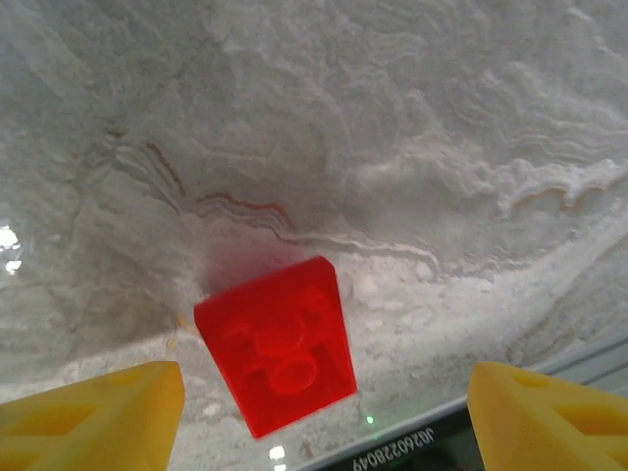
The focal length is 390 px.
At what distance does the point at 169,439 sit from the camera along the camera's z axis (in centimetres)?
8.6

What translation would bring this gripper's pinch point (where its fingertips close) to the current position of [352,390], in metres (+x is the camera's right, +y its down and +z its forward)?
(0.008, 0.009, 0.017)

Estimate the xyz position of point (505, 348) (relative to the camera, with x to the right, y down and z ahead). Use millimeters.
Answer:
(90, 54, 184)

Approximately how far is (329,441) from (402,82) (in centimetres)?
14.4

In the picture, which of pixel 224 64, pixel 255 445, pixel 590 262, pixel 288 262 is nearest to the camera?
pixel 224 64

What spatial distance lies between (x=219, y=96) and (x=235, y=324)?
0.160ft

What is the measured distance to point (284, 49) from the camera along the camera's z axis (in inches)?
3.22

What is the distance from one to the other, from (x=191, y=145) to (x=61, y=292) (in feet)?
0.152

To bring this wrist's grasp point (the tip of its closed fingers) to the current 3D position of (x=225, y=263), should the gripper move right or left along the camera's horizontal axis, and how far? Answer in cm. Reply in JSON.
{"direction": "left", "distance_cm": 2.6}

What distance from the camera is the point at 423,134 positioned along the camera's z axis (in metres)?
0.106

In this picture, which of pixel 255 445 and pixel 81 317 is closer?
pixel 81 317

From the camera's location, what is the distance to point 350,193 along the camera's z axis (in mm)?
106

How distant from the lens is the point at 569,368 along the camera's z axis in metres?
0.228

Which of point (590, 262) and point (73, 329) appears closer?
point (73, 329)

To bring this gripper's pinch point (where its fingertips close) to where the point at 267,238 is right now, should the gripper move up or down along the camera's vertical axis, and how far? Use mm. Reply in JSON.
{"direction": "up", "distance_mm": 34}

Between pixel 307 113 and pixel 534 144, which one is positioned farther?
pixel 534 144

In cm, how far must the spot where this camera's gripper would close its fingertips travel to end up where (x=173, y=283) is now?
4.5

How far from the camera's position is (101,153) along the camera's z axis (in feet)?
0.256

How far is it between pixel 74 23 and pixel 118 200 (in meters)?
0.034

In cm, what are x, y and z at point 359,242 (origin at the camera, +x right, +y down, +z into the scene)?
(1.2, 0.2, 11.6)

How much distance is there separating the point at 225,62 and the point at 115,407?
2.71 inches

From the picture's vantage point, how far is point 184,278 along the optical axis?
0.099 m

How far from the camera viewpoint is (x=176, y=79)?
0.077 meters

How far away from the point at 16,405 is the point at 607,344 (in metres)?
0.286

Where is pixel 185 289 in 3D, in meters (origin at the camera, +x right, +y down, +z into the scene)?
(-0.035, 0.014, 0.101)

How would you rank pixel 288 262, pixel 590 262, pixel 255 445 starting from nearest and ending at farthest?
pixel 288 262
pixel 255 445
pixel 590 262

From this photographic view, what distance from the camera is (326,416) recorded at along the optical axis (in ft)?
0.504
